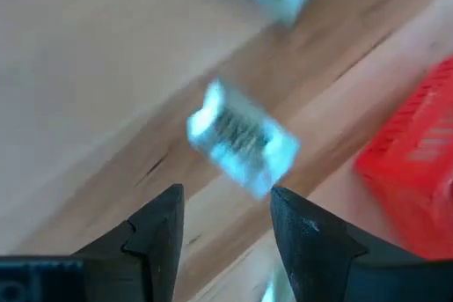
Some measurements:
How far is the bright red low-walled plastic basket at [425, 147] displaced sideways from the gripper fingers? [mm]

right 88 mm

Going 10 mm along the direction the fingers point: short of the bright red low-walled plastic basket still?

yes

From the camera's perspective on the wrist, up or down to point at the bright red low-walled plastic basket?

up

